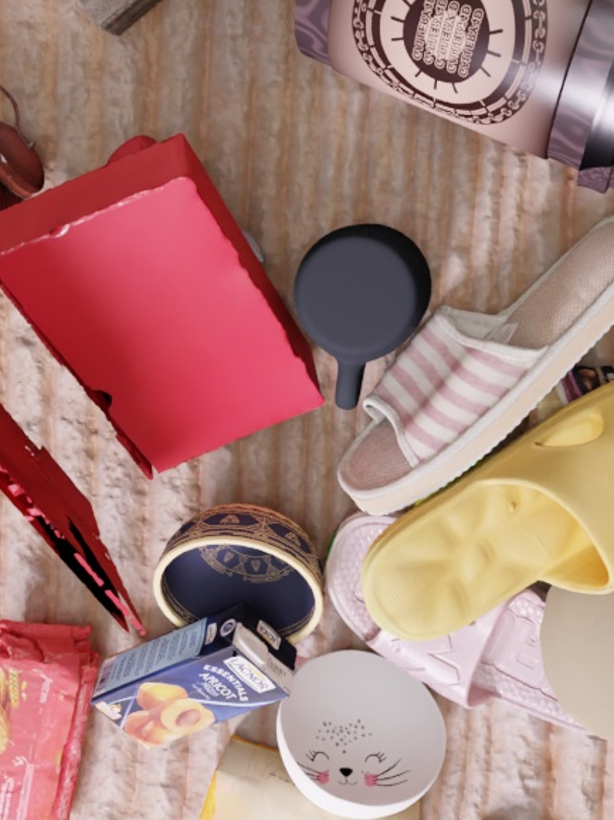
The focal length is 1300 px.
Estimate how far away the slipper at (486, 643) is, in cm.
86.9
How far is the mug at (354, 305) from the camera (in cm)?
84.3
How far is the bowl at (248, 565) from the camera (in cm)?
87.5
